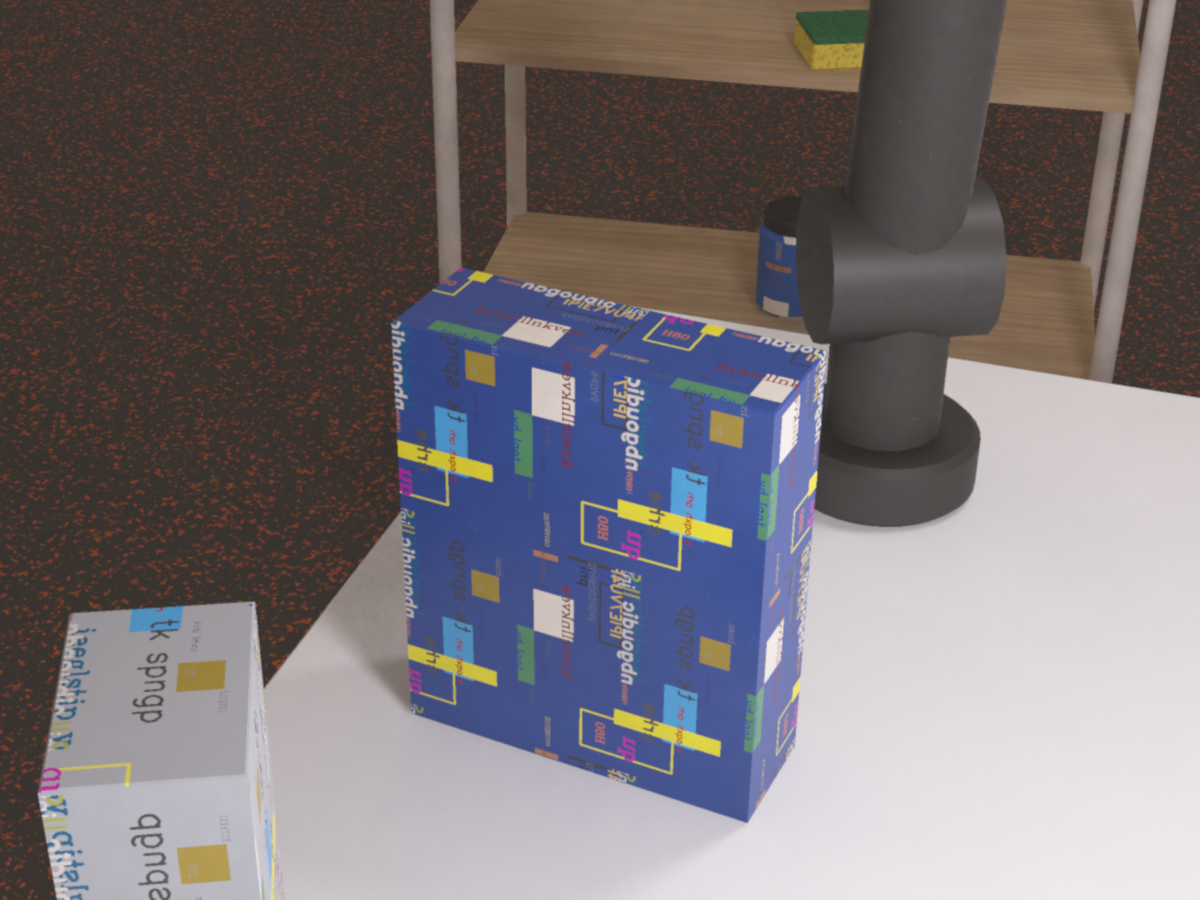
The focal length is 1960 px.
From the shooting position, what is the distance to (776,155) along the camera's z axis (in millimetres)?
2992

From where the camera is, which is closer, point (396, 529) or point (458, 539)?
point (458, 539)

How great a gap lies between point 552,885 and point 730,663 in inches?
4.50

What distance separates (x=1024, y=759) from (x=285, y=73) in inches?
103.67

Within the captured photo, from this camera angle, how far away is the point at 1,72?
10.693ft

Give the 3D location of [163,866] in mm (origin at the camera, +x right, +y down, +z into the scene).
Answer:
(-138, 132, 619)

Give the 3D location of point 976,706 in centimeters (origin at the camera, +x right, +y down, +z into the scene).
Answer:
(17.0, 11.6, 88.3)

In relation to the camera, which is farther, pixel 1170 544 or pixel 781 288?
pixel 781 288

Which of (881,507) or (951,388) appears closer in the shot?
(881,507)

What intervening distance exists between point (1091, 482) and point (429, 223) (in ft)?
5.984

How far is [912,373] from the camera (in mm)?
983

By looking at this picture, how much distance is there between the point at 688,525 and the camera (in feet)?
2.472

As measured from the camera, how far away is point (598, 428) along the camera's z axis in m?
0.751

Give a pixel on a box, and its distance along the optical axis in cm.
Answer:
(607,533), 77.3 cm

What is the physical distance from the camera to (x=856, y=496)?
99.7cm

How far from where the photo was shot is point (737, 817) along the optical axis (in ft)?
2.674

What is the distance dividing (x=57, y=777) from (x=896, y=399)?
20.29 inches

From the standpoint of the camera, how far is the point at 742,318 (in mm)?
1895
